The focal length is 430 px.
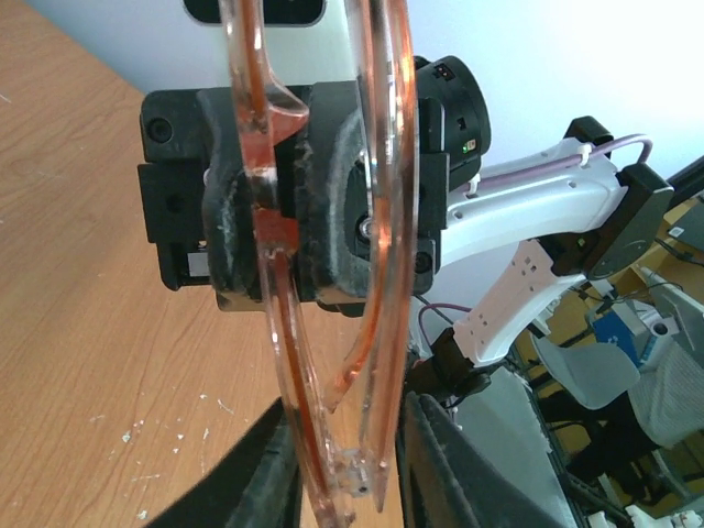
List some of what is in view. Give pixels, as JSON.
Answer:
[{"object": "glasses", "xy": [378, 165]}]

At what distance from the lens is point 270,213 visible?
0.065 meters

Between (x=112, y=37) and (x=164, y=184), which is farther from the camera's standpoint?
(x=112, y=37)

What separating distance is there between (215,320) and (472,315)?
1.025 feet

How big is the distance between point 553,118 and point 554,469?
2.272 ft

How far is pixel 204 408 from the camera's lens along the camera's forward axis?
1.262ft

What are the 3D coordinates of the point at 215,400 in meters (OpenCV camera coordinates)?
(-0.124, 0.126, 0.398)

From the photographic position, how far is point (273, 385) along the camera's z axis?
46.6cm

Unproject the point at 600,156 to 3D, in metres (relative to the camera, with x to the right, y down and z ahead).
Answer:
(0.192, -0.083, 0.325)

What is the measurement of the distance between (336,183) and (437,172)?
0.279ft

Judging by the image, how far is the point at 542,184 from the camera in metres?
0.310

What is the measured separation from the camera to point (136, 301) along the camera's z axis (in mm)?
404

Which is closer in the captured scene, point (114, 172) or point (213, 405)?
point (213, 405)

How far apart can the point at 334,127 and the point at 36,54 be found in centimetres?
61.7

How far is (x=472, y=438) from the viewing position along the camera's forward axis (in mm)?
705

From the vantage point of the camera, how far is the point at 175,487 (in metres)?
0.324

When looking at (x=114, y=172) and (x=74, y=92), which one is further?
(x=74, y=92)

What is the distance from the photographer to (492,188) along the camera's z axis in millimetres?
303
